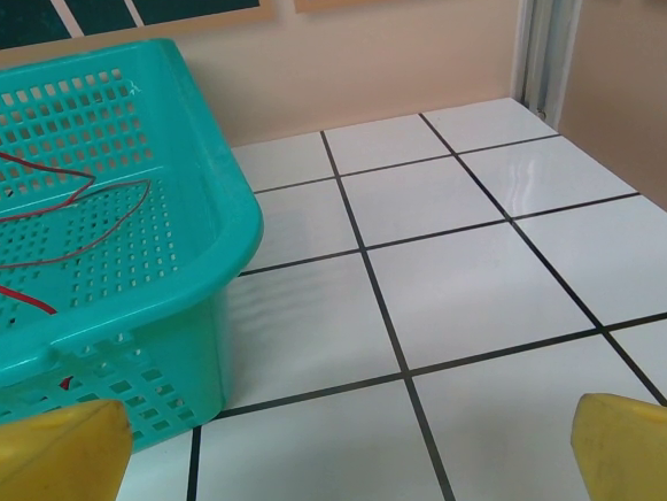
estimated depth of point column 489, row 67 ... 477 mm
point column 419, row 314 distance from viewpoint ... 243 mm
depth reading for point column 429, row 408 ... 199 mm
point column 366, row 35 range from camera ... 440 mm
